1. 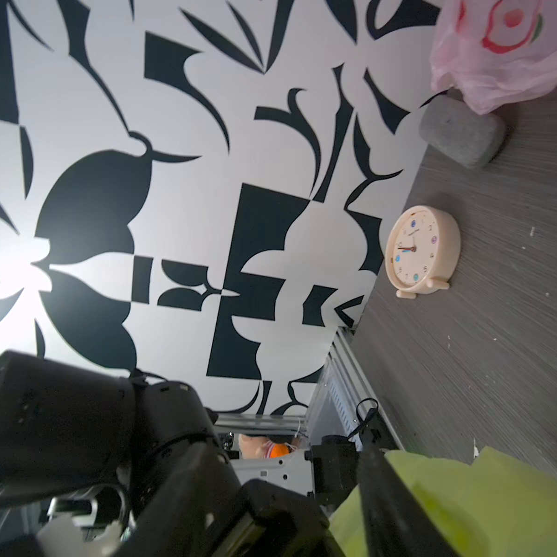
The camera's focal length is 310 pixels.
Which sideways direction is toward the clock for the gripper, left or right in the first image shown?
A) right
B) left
A)
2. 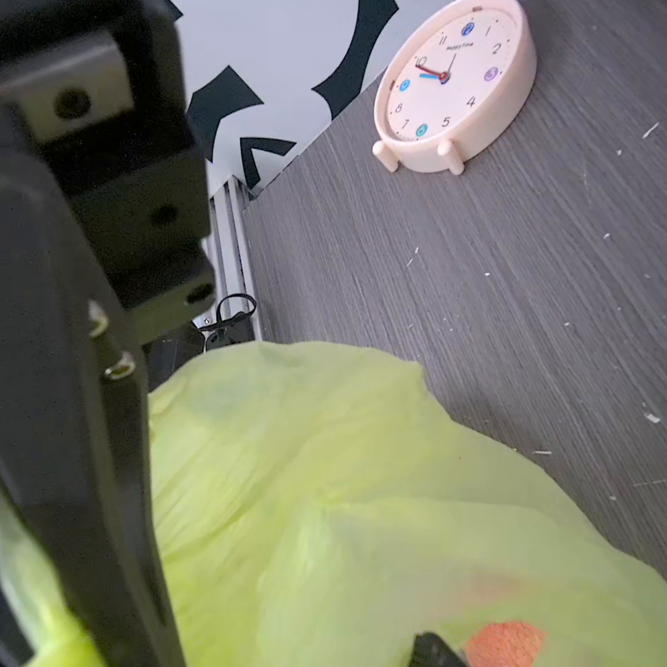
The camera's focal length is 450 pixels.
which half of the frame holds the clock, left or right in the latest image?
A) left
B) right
B)
